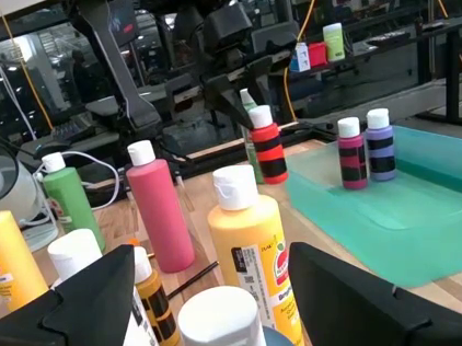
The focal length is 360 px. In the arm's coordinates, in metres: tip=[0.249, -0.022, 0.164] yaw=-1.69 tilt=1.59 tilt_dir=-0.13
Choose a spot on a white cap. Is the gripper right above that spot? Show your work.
White cap: pixel (219, 324)
Where the gripper would land: (234, 306)
Gap right in the picture ≈ -0.006 m
Gap up in the picture ≈ -0.007 m
Picture right, in the arm's axes = (cos(yaw), sin(yaw)) = (cos(-1.69), sin(-1.69)) = (-0.119, -0.993)
Picture up, in the arm's axes = (-sin(yaw), cos(yaw)) = (0.993, -0.119)
Move = gap right · picture right + gap up · picture up = -0.006 · (-0.119, -0.993) + (-0.007) · (0.993, -0.119) = (-0.006, 0.007) m
New position = tip + move = (0.249, -0.022) + (-0.006, 0.007) = (0.243, -0.015) m
Distance to move = √((-0.006)² + 0.007²) = 0.009 m
Lined up (within 0.02 m)? 0.009 < 0.02, so yes
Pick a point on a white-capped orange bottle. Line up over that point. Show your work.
White-capped orange bottle: pixel (244, 218)
Where the gripper would land: (234, 306)
Gap right in the picture ≈ 0.016 m
Gap up in the picture ≈ 0.112 m
Picture right, in the arm's axes = (cos(yaw), sin(yaw)) = (cos(-1.69), sin(-1.69)) = (-0.119, -0.993)
Picture up, in the arm's axes = (-sin(yaw), cos(yaw)) = (0.993, -0.119)
Move = gap right · picture right + gap up · picture up = 0.016 · (-0.119, -0.993) + 0.112 · (0.993, -0.119) = (0.109, -0.029) m
New position = tip + move = (0.249, -0.022) + (0.109, -0.029) = (0.358, -0.051) m
Distance to move = √(0.109² + (-0.029)²) = 0.113 m
Lined up before the move (within 0.02 m)? 0.113 ≥ 0.02, so no
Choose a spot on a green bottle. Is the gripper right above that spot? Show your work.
Green bottle: pixel (64, 189)
Where the gripper would land: (234, 306)
Gap right in the picture ≈ -0.206 m
Gap up in the picture ≈ 0.379 m
Picture right, in the arm's axes = (cos(yaw), sin(yaw)) = (cos(-1.69), sin(-1.69)) = (-0.119, -0.993)
Picture up, in the arm's axes = (-sin(yaw), cos(yaw)) = (0.993, -0.119)
Move = gap right · picture right + gap up · picture up = -0.206 · (-0.119, -0.993) + 0.379 · (0.993, -0.119) = (0.401, 0.159) m
New position = tip + move = (0.249, -0.022) + (0.401, 0.159) = (0.650, 0.137) m
Distance to move = √(0.401² + 0.159²) = 0.431 m
Lined up (within 0.02 m)? 0.431 ≥ 0.02, so no
